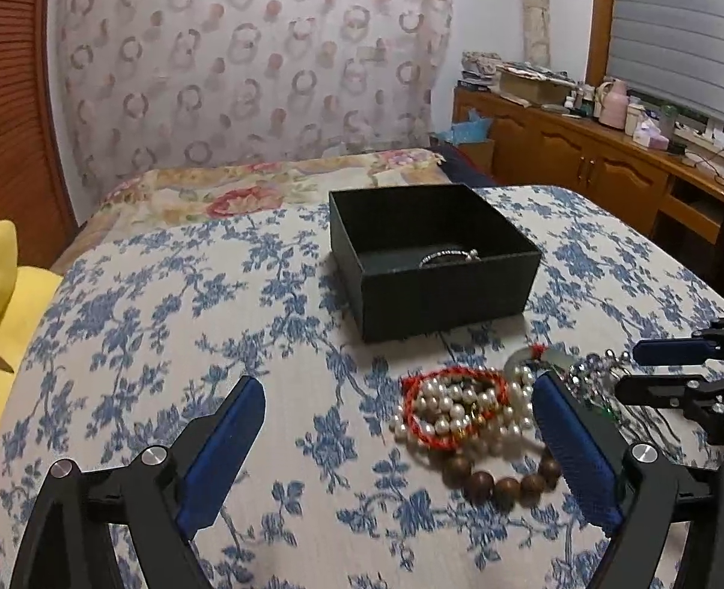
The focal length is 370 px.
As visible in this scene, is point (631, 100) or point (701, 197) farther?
point (631, 100)

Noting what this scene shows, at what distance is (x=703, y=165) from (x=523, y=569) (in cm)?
174.2

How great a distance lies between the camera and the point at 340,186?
119.2cm

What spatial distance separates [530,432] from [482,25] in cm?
254.2

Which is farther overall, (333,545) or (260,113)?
(260,113)

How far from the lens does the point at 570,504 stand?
0.478 feet

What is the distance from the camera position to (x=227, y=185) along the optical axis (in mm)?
1241

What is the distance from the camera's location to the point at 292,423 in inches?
7.71

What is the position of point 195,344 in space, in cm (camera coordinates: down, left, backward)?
(3.6, 11.9, -24.3)

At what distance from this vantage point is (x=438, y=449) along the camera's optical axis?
16.7 centimetres

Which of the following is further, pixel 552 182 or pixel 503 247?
pixel 552 182

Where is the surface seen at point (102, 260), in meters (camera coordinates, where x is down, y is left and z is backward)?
(-0.033, 0.287, -0.332)

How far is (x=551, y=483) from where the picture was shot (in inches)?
6.14

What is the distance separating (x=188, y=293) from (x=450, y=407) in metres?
0.228

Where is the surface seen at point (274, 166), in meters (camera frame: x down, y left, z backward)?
(-0.483, 0.342, -1.336)

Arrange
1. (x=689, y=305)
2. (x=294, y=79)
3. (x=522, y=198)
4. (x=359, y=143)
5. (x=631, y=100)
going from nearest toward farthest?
(x=689, y=305), (x=522, y=198), (x=631, y=100), (x=294, y=79), (x=359, y=143)

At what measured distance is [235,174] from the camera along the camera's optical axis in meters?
1.307

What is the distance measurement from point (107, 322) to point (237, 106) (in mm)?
1910

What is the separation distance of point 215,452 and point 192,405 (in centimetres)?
14.3

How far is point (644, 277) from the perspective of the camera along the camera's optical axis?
0.304 m

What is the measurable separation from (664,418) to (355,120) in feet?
7.138

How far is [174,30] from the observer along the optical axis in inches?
54.94

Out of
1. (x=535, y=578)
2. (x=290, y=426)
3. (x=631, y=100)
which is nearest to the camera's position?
(x=535, y=578)
